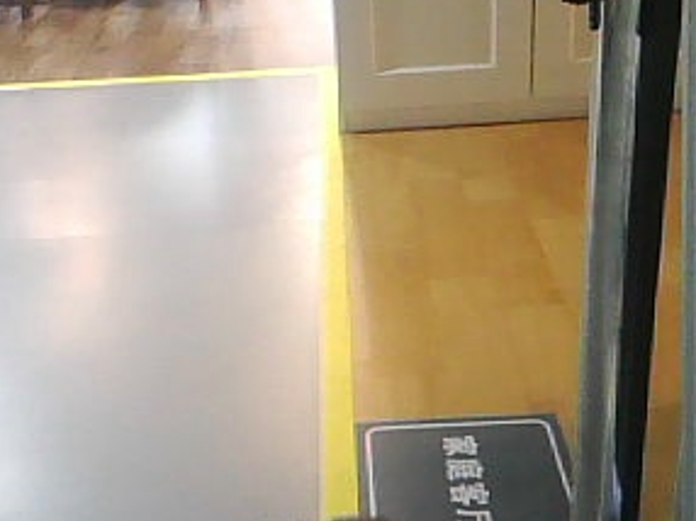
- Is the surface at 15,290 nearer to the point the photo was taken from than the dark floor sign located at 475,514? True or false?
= False.
